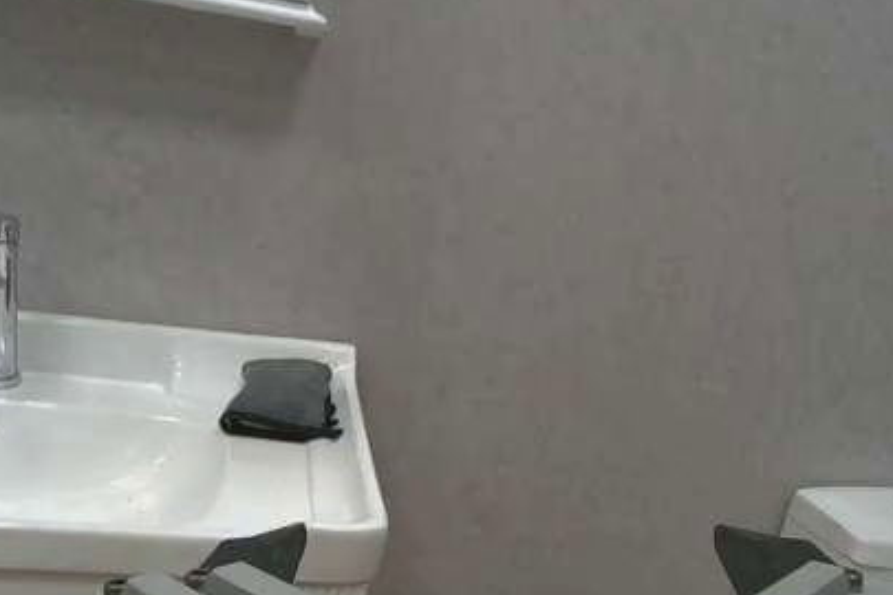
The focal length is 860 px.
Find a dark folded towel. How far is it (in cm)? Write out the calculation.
Position in the image: (285, 399)
Endpoints: (232, 399), (331, 399)
Size in pixels = 331 - 232 = 99 px
Real size ≈ 10.7 cm
Depth = focal length × real size / size in pixels = 860 × 10.7 / 99 = 92.9 cm
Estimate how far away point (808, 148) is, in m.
1.121
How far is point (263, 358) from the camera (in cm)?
101.6
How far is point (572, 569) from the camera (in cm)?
121.2
